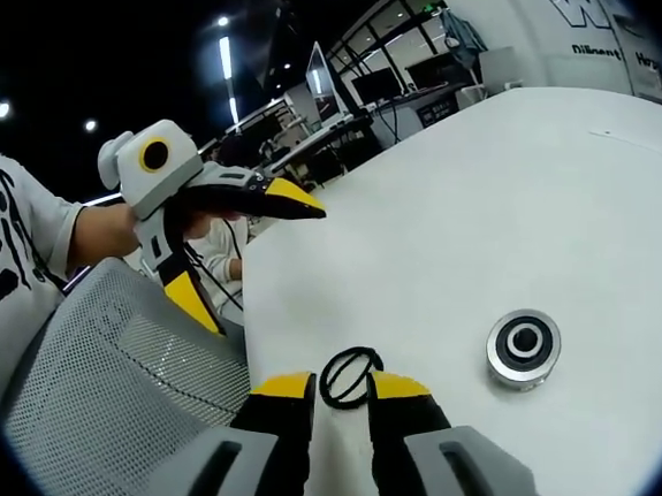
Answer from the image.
The real-world distance between the surface at (x=211, y=325) and the wheel near (x=523, y=346) is approximately 16.6 centimeters.
From the viewpoint of this photo, the wheel near (x=523, y=346) is 8.1 centimeters away.
The photo places the surface at (x=243, y=137) at a depth of 321.5 centimeters.
In the comparison between the surface at (x=271, y=142) and the surface at (x=283, y=233), the closer to the camera is the surface at (x=283, y=233).
The surface at (x=418, y=210) appears at a camera distance of 26.5 centimeters.
The depth of the surface at (x=211, y=325) is 12.4 centimeters.
